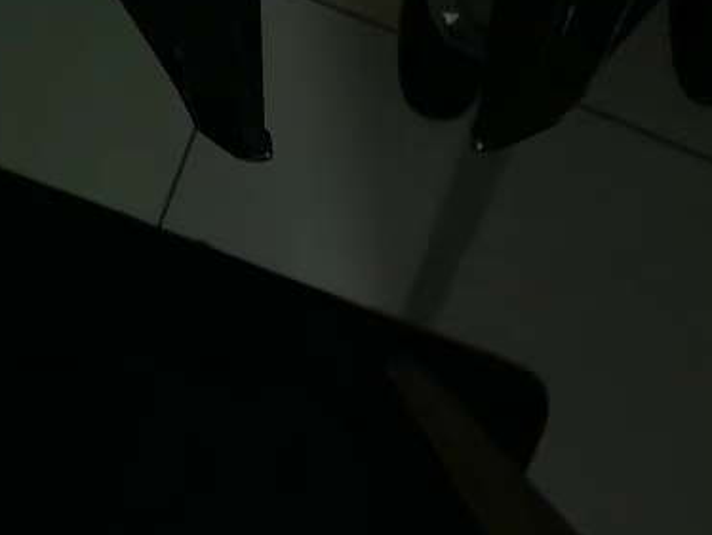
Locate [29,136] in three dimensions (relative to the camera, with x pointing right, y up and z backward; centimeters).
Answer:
(-28.2, 11.4, -62.9)

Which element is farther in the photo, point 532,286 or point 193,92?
point 532,286

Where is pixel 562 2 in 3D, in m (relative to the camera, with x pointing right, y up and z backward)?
(0.021, 0.028, -0.079)

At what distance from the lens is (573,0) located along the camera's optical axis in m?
0.078

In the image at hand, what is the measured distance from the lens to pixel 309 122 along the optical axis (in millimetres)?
640

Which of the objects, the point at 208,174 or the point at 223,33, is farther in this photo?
the point at 208,174

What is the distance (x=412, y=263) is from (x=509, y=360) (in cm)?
12.2

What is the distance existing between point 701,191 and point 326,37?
34.5 centimetres

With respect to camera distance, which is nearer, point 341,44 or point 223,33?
point 223,33

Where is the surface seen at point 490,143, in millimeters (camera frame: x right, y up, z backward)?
(18, 17, -101)

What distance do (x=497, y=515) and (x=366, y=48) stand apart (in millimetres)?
380

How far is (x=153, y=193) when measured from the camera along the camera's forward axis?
0.644 m

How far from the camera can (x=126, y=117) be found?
632mm

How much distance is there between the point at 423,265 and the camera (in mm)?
662

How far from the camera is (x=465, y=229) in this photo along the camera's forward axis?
0.658 meters

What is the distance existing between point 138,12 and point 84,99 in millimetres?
597

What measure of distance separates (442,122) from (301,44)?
13.7cm

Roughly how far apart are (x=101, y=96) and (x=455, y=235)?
1.074 feet

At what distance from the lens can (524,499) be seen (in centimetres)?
45.9

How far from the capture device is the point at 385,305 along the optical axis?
66.7 centimetres

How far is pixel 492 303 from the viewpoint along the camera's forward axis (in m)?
0.669
